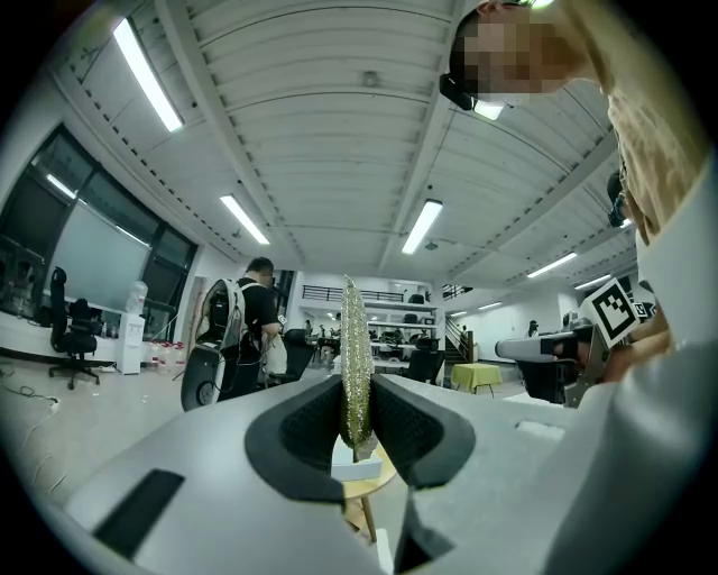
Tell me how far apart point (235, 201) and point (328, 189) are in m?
1.189

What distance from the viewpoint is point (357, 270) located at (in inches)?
163.85

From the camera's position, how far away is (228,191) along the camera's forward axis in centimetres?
193.8

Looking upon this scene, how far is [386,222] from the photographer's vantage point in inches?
101.80

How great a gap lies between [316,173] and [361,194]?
632 millimetres

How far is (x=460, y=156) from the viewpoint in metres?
1.315

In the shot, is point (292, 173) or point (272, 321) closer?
point (272, 321)

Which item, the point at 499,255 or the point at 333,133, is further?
the point at 499,255

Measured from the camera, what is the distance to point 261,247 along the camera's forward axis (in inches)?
141.34

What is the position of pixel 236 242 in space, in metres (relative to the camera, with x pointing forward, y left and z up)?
(3.354, 2.801, 1.115)

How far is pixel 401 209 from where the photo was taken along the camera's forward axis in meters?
2.014

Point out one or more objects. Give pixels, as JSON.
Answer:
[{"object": "cloth", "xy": [353, 359]}]

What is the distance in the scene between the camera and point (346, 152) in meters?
1.485

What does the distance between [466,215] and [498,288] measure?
3279mm

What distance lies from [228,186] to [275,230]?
1010 mm

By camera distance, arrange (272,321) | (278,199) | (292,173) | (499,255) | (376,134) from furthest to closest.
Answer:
(499,255), (278,199), (292,173), (376,134), (272,321)

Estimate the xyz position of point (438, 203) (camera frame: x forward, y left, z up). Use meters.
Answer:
(1.622, -0.871, 0.937)

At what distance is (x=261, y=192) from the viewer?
6.298 ft
